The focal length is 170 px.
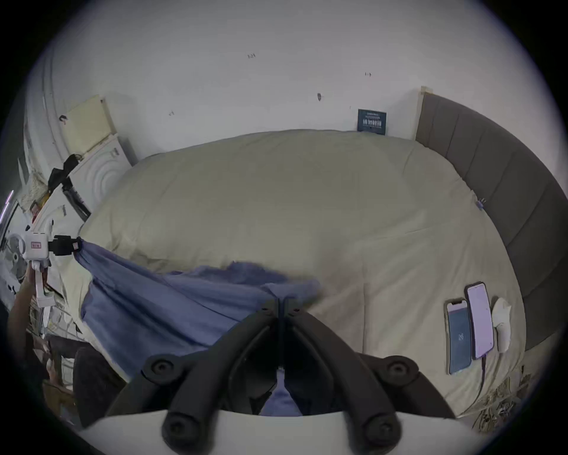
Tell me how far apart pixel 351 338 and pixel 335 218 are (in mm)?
233

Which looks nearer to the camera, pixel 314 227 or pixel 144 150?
pixel 314 227

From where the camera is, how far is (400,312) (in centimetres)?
20.5

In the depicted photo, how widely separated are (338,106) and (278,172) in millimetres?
639

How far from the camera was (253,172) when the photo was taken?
511 millimetres

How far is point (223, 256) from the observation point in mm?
313

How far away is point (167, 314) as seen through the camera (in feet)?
0.599

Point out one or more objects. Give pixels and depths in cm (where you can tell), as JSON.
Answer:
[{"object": "grey headboard", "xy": [506, 197]}, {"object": "cloth", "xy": [184, 304], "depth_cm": 18.6}]

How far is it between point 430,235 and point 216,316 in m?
0.425

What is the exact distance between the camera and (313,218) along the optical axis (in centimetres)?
35.1

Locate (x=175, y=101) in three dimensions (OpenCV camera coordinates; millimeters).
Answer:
(-714, -831, 739)

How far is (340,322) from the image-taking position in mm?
216

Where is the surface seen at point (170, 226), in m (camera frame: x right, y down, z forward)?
(-0.306, -0.004, 0.387)

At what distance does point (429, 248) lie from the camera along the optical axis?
0.259 metres

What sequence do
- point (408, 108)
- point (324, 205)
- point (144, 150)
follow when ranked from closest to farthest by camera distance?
1. point (324, 205)
2. point (408, 108)
3. point (144, 150)

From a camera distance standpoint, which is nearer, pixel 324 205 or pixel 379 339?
pixel 379 339

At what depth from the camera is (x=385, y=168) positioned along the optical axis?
45.6 centimetres

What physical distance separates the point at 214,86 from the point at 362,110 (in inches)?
33.81
